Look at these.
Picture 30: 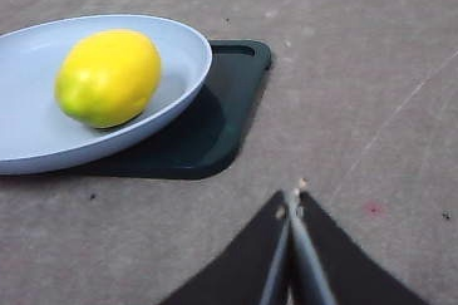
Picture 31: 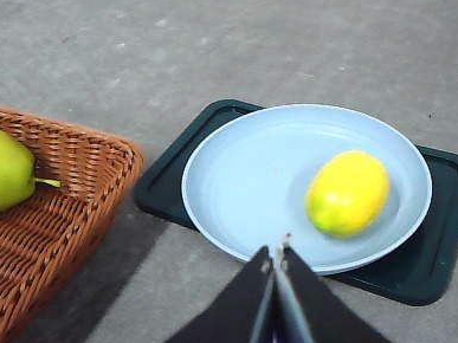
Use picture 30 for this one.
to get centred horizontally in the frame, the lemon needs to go right.
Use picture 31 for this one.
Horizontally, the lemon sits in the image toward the right.
